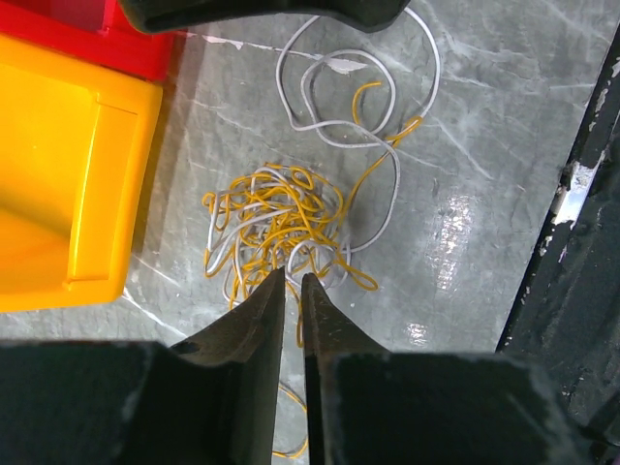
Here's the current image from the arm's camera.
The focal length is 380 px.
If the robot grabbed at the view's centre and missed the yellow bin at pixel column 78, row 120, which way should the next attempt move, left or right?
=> left
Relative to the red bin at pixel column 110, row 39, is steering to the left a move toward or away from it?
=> toward
